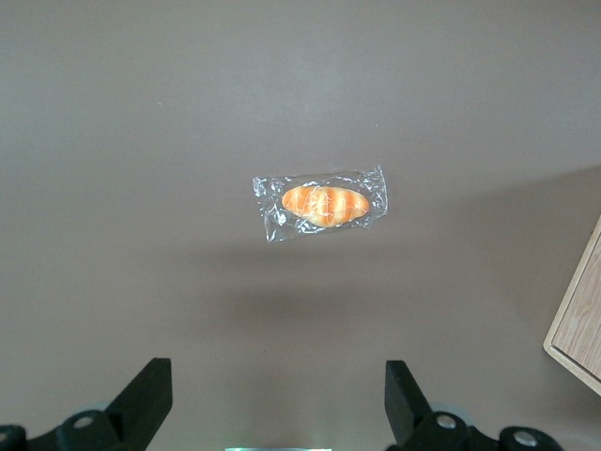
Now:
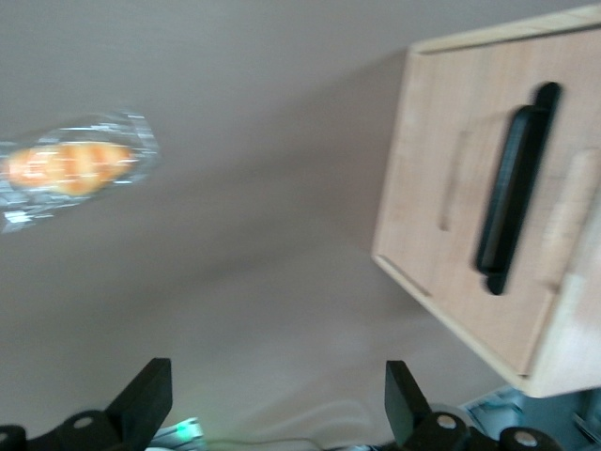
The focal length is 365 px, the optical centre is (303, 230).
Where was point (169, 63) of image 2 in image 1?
[419, 144]
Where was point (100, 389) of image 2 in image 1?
[273, 392]
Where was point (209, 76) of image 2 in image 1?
[445, 158]
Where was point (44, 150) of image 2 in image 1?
[316, 189]
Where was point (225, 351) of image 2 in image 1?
[382, 395]
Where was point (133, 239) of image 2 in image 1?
[347, 270]
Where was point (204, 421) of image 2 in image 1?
out of view
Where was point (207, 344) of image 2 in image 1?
[369, 382]
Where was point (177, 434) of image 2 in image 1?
out of view
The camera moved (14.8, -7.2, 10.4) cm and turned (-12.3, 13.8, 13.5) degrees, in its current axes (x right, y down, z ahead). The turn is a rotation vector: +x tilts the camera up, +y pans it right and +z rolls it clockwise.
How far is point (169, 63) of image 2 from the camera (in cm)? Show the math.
In image 1: (419, 144)
Lens distortion: small
Corrected for the turn = (419, 144) rotated by (12.3, -13.8, -13.5) degrees = (300, 45)
Parallax in x = 300 - 169 = 131 px
Pixels from centre = 300 - 303 = -3 px
Depth = (focal length * move right - pixels from centre * move ahead) / parallax = (365 * 14.8 - (-3) * 10.4) / 131 = (5402 - (-31.2)) / 131 = 5433.2 / 131 = 41.5 cm
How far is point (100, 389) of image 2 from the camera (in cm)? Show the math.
In image 1: (273, 392)
Lens distortion: small
Corrected for the turn = (273, 392) rotated by (12.3, -13.8, -13.5) degrees = (216, 322)
Parallax in x = 216 - 100 = 116 px
Pixels from centre = 216 - 303 = -87 px
Depth = (focal length * move right - pixels from centre * move ahead) / parallax = (365 * 14.8 - (-87) * 10.4) / 116 = (5402 - (-904.8)) / 116 = 6306.8 / 116 = 54.4 cm
